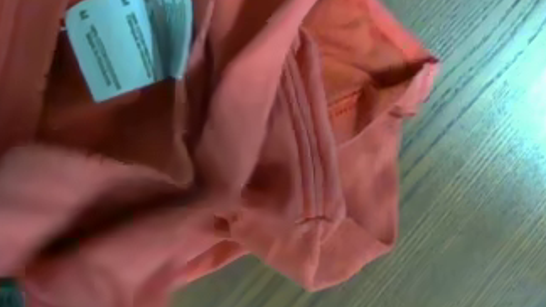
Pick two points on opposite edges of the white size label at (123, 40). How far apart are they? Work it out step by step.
Actual size ≈ 3.6 cm
Opposite edges: (76, 54), (191, 20)
Size in the image = √((191 - 76)² + (54 - 20)²) = 120 px
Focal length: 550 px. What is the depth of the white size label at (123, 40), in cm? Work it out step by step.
Depth = focal length × actual size / size in the image = 550 × 3.6 / 120 = 16.5 cm
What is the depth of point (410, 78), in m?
0.24
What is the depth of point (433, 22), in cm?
29.0
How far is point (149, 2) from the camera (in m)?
0.17
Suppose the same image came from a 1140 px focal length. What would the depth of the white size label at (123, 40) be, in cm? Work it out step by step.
Depth = focal length × actual size / size in the image = 1140 × 3.6 / 120 = 34.2 cm
